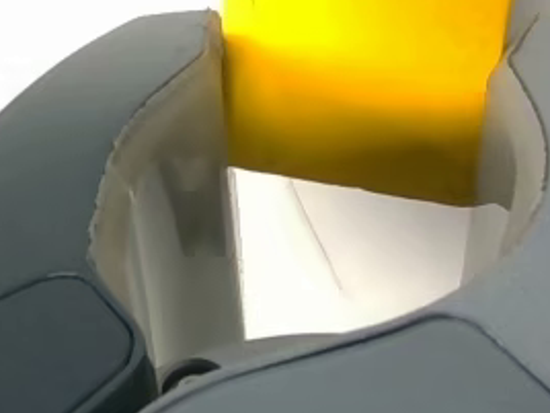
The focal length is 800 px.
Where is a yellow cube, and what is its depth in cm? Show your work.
Pixel: (374, 31)
Edge pixels: (223, 5), (505, 47)
Size in pixels = sqrt((505 - 223)^2 + (47 - 5)^2) = 285 px
Real size: about 3.8 cm
Depth = focal length * real size / size in pixels = 800 * 3.8 / 285 = 10.7 cm
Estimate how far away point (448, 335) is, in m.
0.062
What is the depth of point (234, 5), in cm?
11.2
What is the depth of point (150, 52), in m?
0.108
